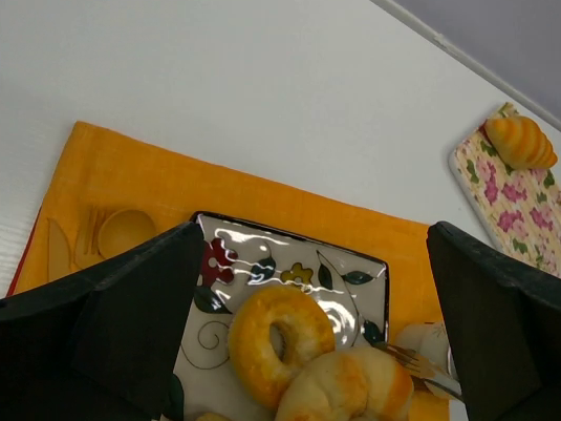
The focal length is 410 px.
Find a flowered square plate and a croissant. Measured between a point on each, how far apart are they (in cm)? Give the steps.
Flowered square plate: at (524, 213), depth ≈ 62.4 cm
Croissant: at (522, 146), depth ≈ 59.2 cm
Gap across the image ≈ 10.1 cm
Depth gap = 62.4 - 59.2 = 3.2 cm
Total distance = √(gap across the image² + depth gap²) = √(10.1² + 3.2²) = 10.6 cm
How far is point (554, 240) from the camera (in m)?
0.653
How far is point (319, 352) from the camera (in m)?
0.327
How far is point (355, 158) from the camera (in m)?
0.465
